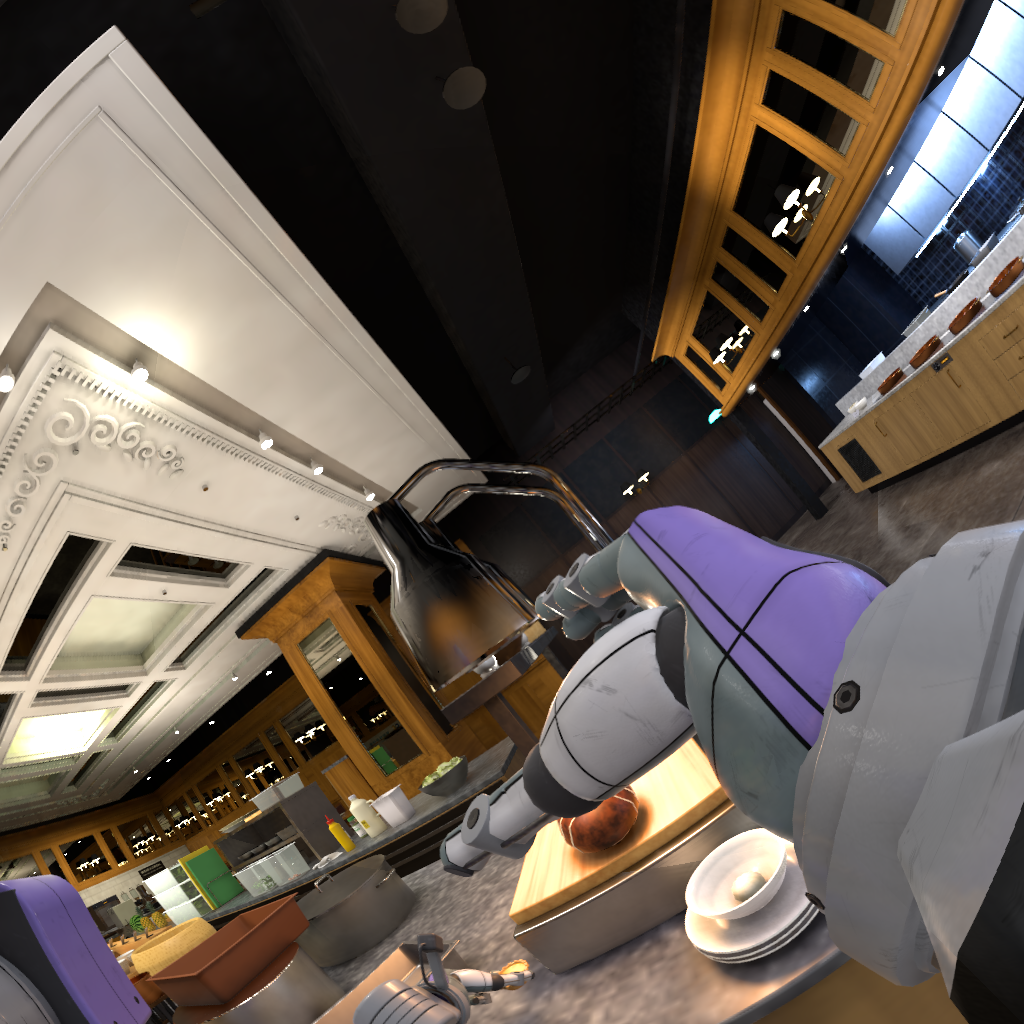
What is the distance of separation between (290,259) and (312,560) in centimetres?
288.6

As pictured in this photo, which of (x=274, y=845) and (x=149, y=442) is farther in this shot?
(x=274, y=845)

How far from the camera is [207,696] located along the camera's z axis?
488.0 centimetres

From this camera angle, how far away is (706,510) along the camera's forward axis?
6368 millimetres

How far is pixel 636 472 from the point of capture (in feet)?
21.160

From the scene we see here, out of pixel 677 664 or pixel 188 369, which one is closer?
pixel 677 664

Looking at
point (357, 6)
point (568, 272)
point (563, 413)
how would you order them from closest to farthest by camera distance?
1. point (357, 6)
2. point (568, 272)
3. point (563, 413)

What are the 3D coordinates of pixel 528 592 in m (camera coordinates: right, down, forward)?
(0.234, 1.143, 6.560)

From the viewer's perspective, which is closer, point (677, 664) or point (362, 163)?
point (677, 664)

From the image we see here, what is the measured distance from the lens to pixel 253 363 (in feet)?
6.329

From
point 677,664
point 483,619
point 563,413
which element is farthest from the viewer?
point 563,413

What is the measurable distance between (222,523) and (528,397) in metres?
3.633

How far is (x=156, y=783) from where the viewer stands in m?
6.949

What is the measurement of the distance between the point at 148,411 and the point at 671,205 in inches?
173.79

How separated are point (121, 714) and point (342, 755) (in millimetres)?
3790

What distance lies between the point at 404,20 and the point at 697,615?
2.158m

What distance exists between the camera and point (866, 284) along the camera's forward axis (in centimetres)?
434.4

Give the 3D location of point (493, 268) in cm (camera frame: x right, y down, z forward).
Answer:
(-13.5, -177.1, 307.9)

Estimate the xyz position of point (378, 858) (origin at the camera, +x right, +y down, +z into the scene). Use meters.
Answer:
(-0.377, 0.978, 1.027)

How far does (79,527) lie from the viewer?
1730mm

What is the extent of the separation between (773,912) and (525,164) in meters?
4.044

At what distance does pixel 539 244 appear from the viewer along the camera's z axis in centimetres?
386.5

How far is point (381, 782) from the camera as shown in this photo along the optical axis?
12.067 ft
